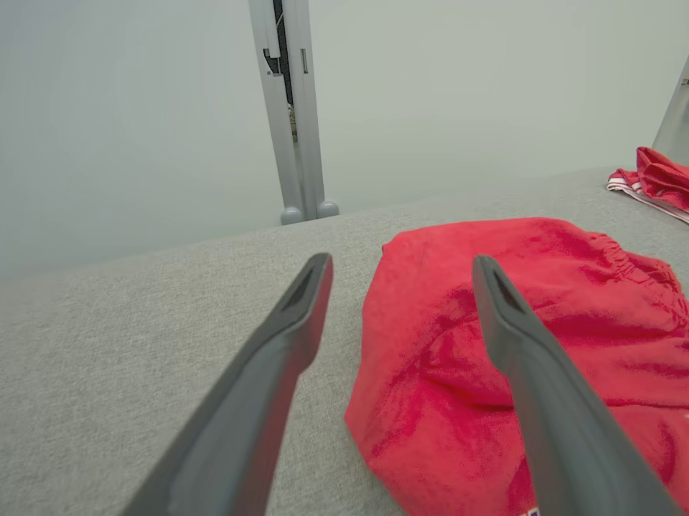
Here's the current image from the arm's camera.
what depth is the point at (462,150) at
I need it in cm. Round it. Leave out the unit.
70
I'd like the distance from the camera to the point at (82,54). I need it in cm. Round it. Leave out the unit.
46
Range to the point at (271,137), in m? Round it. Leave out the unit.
0.59
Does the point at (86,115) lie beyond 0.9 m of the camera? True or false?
false
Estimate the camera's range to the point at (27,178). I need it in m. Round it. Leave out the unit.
0.53
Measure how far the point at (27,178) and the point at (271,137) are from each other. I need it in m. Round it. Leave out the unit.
0.35
